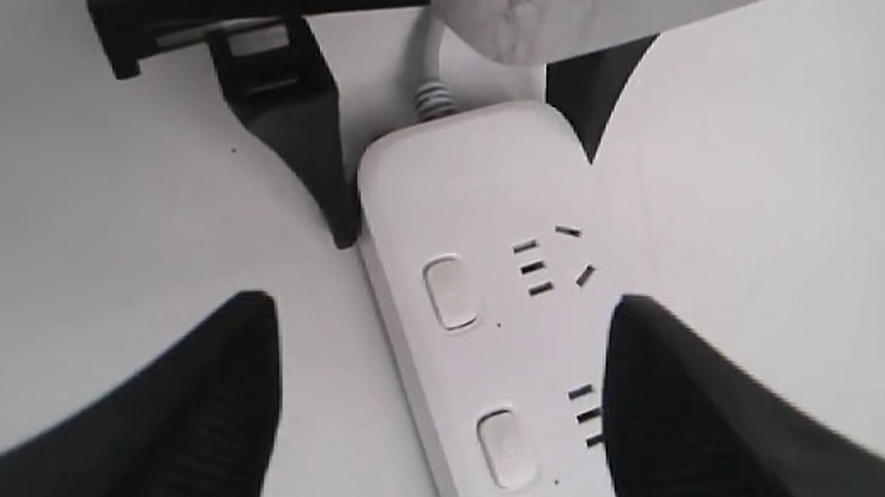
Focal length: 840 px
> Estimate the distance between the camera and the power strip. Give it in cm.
I'd estimate 23.8 centimetres.
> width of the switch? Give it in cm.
The switch: about 1.1 centimetres.
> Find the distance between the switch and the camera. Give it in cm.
Its depth is about 21.8 centimetres.
